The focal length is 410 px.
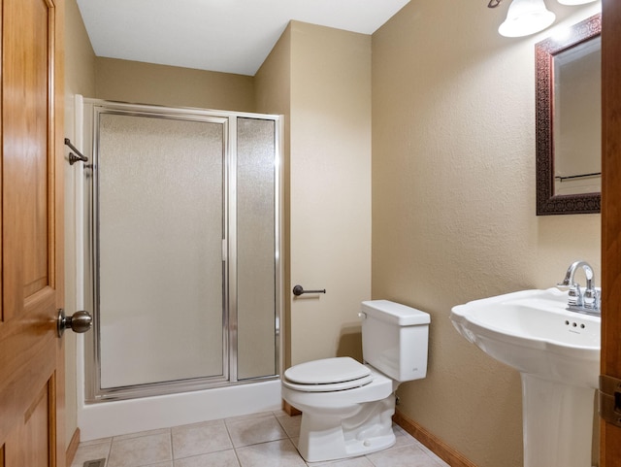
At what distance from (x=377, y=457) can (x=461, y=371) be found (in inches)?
25.8

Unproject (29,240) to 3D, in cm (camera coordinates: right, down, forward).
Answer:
(-56, 1, 81)

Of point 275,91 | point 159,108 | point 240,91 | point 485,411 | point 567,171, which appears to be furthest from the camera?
point 240,91

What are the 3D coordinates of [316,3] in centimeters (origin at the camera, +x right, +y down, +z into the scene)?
(4, -135, 239)

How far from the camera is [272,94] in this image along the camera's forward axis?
3.02m

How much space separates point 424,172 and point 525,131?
2.06ft

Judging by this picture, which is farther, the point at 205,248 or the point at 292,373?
the point at 205,248

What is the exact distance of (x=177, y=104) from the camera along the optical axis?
3.39m

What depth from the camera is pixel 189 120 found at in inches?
102

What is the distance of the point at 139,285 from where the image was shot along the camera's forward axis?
2475 millimetres

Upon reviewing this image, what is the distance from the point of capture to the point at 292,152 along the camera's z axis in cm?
259

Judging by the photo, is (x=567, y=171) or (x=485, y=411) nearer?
(x=567, y=171)

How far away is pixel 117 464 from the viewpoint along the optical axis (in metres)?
2.08

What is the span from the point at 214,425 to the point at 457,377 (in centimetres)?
147

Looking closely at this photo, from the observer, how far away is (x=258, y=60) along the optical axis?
3.24 m

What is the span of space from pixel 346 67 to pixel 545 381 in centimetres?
220

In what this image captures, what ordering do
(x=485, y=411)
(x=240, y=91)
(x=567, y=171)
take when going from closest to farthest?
(x=567, y=171), (x=485, y=411), (x=240, y=91)

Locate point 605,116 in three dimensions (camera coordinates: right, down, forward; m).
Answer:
(0.37, -0.14, 0.51)

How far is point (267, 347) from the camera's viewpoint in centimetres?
274

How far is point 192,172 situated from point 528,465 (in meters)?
2.24

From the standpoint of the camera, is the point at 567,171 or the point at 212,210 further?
the point at 212,210

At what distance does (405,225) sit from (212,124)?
1377mm

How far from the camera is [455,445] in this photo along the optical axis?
6.66 ft
